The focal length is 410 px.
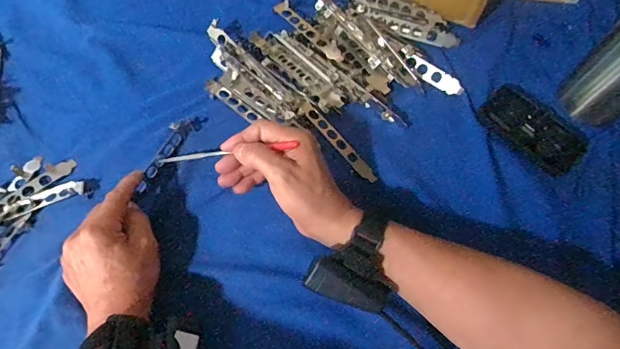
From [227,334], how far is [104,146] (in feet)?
0.837

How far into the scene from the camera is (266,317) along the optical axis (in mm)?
406

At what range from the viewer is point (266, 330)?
1.321ft

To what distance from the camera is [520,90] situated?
47.6cm

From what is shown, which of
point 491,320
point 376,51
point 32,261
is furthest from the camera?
point 376,51

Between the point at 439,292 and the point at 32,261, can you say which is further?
the point at 32,261

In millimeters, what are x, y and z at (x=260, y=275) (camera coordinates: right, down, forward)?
(-50, 102, 416)

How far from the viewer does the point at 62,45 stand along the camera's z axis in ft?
1.724

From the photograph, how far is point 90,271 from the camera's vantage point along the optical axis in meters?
0.359

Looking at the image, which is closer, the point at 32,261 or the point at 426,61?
the point at 32,261

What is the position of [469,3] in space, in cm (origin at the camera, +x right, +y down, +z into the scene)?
(19.3, -20.5, 49.8)

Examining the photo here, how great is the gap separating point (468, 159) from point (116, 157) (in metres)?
0.396

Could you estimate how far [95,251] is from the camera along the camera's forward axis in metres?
0.357

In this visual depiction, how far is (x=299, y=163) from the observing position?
0.367m

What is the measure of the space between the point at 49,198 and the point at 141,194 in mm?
100

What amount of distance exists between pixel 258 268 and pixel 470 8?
395 mm

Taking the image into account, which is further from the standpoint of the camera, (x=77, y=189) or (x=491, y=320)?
(x=77, y=189)

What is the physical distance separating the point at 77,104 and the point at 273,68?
0.239 metres

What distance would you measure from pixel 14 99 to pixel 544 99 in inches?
24.61

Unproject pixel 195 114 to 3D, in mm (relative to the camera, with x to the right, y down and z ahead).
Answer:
(-135, -71, 487)

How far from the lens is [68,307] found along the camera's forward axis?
1.308ft

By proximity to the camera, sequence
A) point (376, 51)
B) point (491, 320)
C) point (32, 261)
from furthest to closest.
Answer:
1. point (376, 51)
2. point (32, 261)
3. point (491, 320)

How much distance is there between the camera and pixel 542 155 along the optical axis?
452 millimetres
